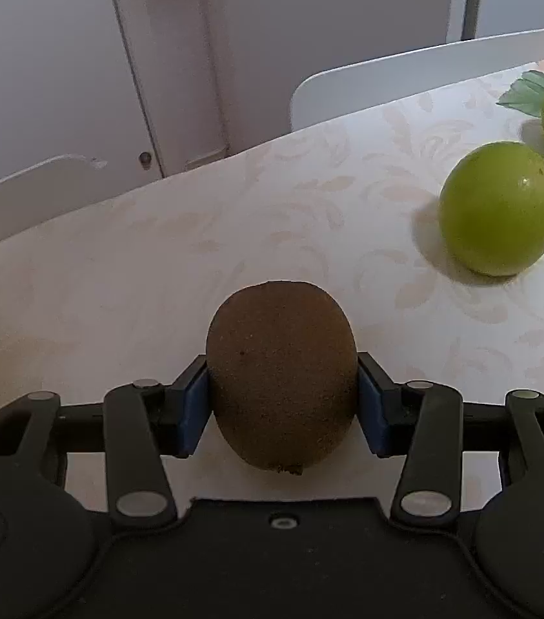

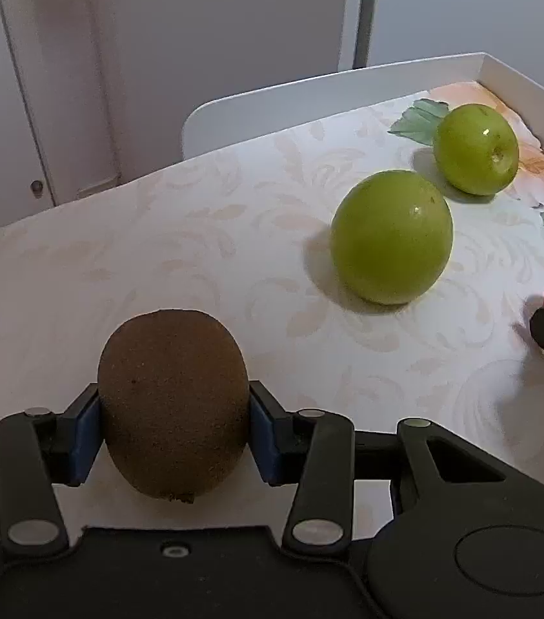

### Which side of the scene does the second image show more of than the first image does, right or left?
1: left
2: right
2: right

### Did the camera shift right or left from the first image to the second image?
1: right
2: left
1: right

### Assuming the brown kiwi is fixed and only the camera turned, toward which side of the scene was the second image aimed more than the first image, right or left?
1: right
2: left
1: right

